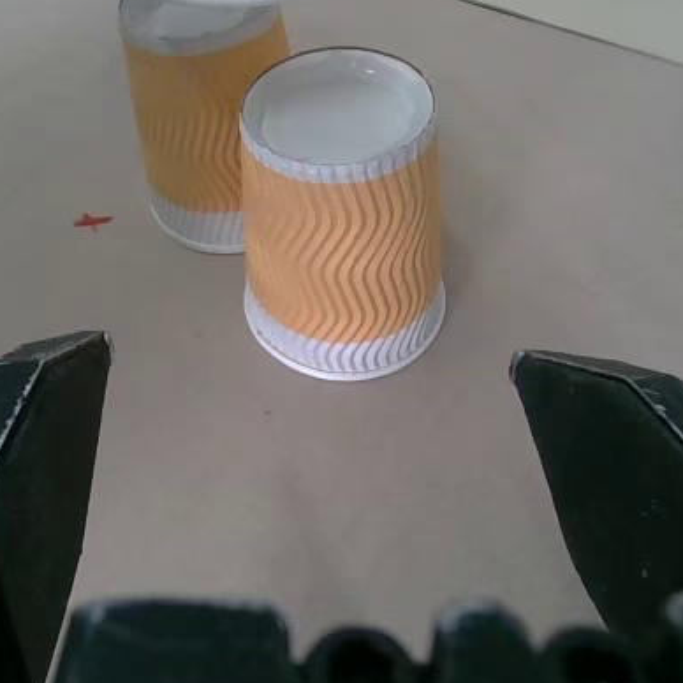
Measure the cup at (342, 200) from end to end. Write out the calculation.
Actual span ≈ 10.5 cm
Opposite edges: (339, 50), (346, 379)
Apparent span = √((346 − 339)² + (379 − 50)²) = 329 px
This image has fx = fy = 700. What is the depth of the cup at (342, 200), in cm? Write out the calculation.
Depth = focal length × actual span / apparent span = 700 × 10.5 / 329 = 22.3 cm
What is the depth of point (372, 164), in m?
0.183
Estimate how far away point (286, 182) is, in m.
0.189
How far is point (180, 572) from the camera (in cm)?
20.2
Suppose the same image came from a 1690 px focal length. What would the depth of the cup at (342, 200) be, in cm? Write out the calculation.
Depth = focal length × actual span / apparent span = 1690 × 10.5 / 329 = 53.9 cm
